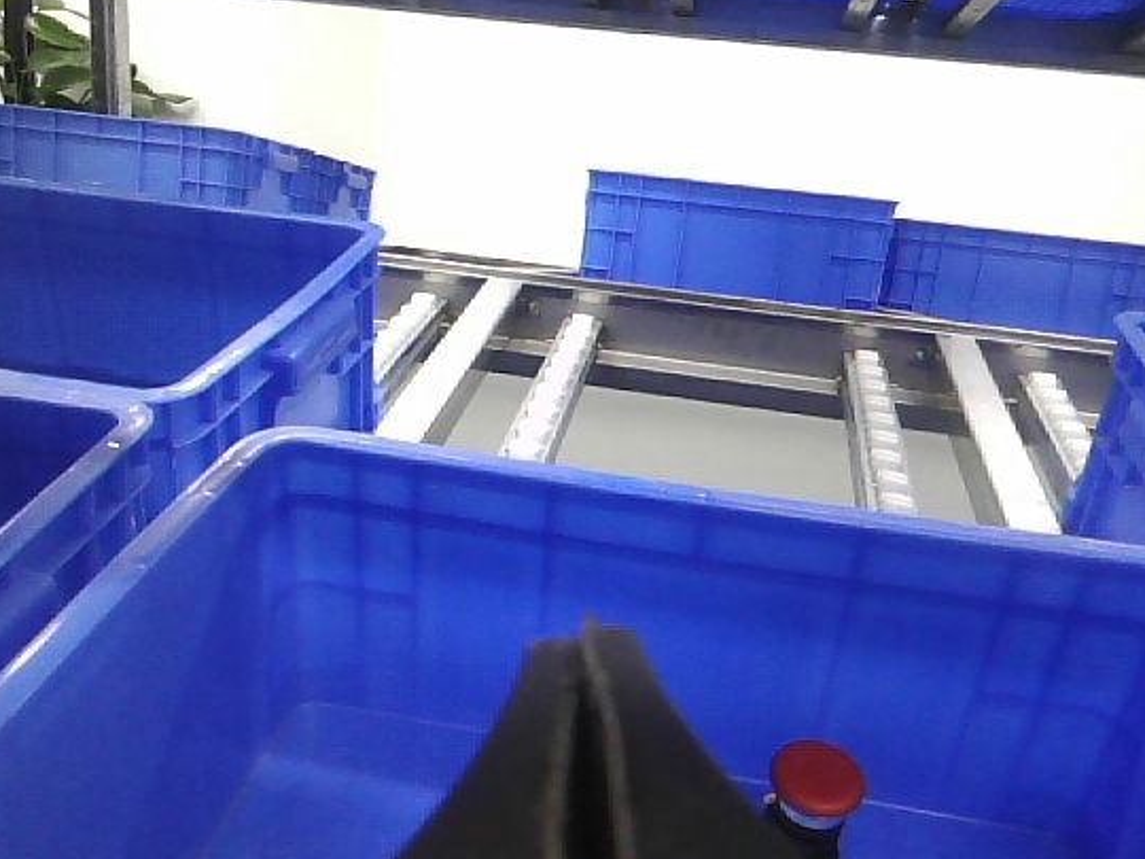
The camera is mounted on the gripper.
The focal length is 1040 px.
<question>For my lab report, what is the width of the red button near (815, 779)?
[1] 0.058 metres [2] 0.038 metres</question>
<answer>[2] 0.038 metres</answer>
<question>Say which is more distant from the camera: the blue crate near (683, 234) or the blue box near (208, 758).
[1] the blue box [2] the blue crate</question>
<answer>[2] the blue crate</answer>
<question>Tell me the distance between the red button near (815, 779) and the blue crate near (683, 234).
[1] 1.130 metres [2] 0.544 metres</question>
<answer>[1] 1.130 metres</answer>
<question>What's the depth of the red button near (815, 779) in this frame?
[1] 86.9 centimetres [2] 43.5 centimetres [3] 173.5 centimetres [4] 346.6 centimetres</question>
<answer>[2] 43.5 centimetres</answer>
